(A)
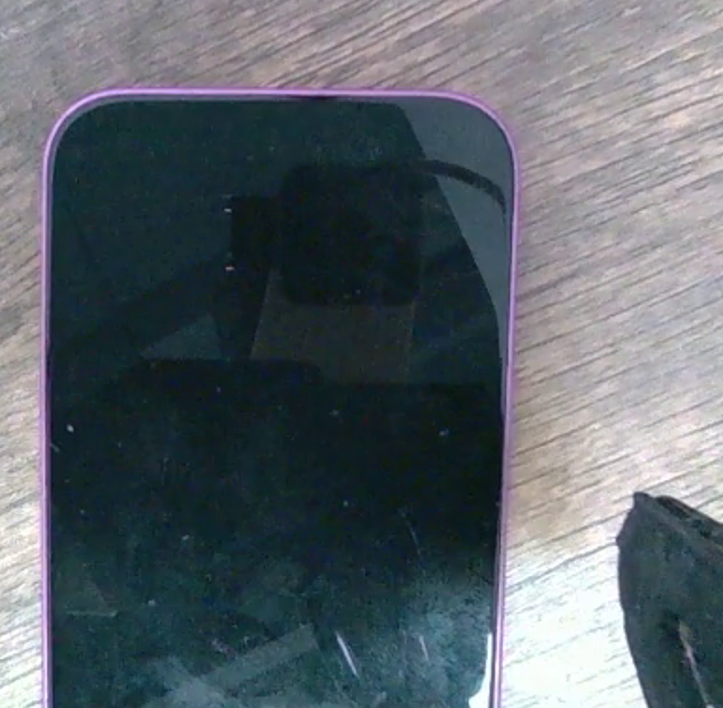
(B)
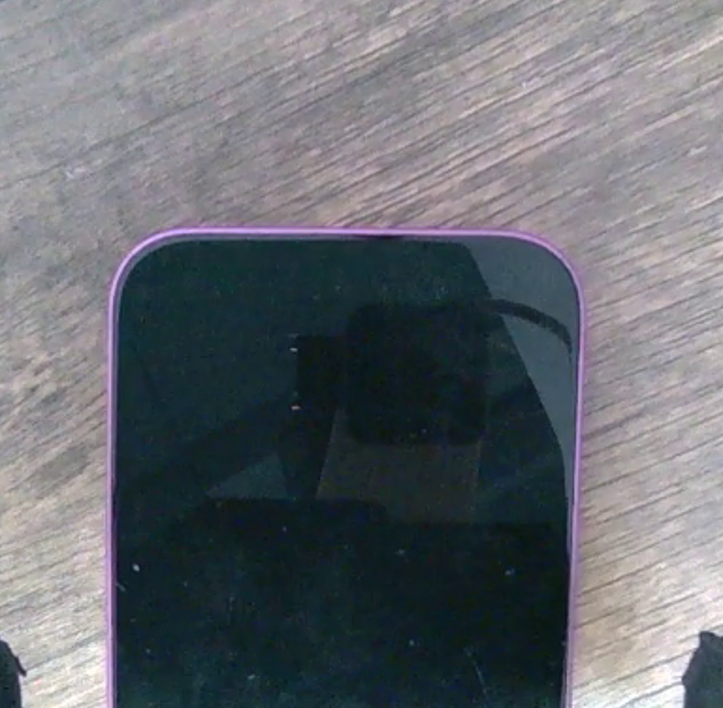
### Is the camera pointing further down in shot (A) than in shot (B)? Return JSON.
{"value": "yes"}

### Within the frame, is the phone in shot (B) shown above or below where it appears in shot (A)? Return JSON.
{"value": "below"}

